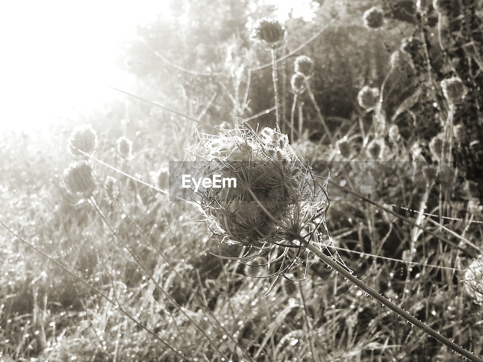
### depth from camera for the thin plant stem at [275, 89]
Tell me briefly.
Maybe 67.5 centimeters.

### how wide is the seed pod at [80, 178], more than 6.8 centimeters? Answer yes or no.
No.

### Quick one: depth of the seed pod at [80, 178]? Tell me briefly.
It's about 67.0 centimeters away.

